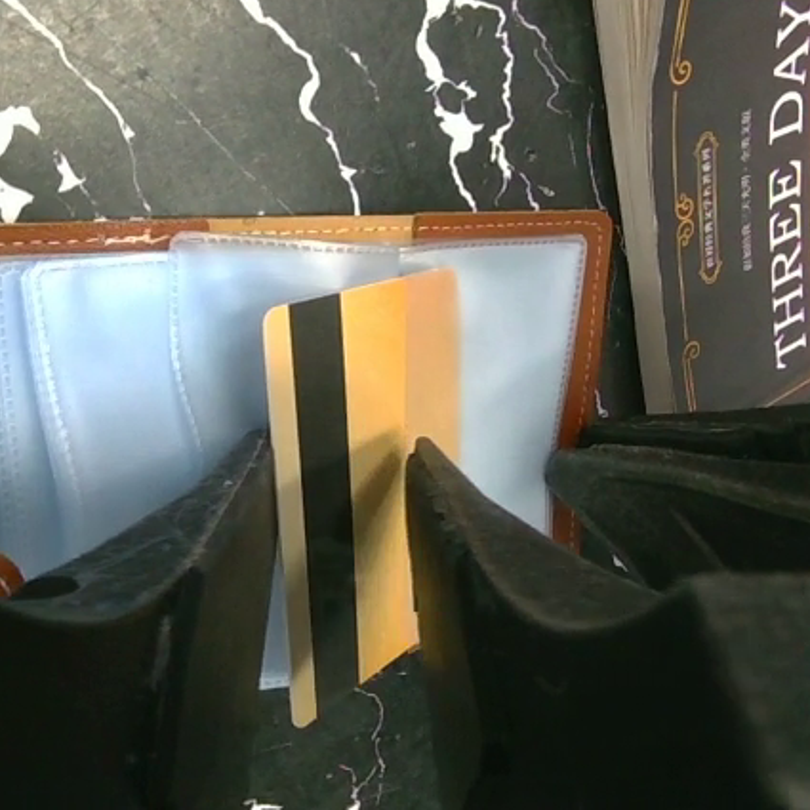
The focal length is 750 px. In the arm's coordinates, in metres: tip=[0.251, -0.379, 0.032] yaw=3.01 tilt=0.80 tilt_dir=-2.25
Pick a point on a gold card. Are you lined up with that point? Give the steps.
Gold card: at (359, 361)
Where the gripper would land if lowered vertically: (338, 453)
Gap right in the picture ~ 0.004 m
Gap up in the picture ~ 0.019 m
Picture right, in the arm's axes = (cos(yaw), sin(yaw)) = (cos(3.01), sin(3.01)) = (-0.991, 0.131)
Picture up, in the arm's axes = (-sin(yaw), cos(yaw)) = (-0.131, -0.991)
Move = gap right * picture right + gap up * picture up = 0.004 * (-0.991, 0.131) + 0.019 * (-0.131, -0.991) = (-0.006, -0.018) m
Target = tip + move = (0.251, -0.379) + (-0.006, -0.018) = (0.245, -0.397) m
Length of the move = sqrt((-0.006)**2 + (-0.018)**2) = 0.019 m
Lined up (within 0.02 m)? 0.019 < 0.02, so yes
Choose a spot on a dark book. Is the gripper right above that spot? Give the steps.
Dark book: at (788, 39)
Where the gripper would land if lowered vertically: (338, 453)
Gap right in the picture ~ 0.124 m
Gap up in the picture ~ 0.089 m
Picture right, in the arm's axes = (cos(yaw), sin(yaw)) = (cos(3.01), sin(3.01)) = (-0.991, 0.131)
Picture up, in the arm's axes = (-sin(yaw), cos(yaw)) = (-0.131, -0.991)
Move = gap right * picture right + gap up * picture up = 0.124 * (-0.991, 0.131) + 0.089 * (-0.131, -0.991) = (-0.135, -0.072) m
Target = tip + move = (0.251, -0.379) + (-0.135, -0.072) = (0.116, -0.451) m
Length of the move = sqrt((-0.135)**2 + (-0.072)**2) = 0.153 m
Lined up (within 0.02 m)? 0.153 >= 0.02, so no
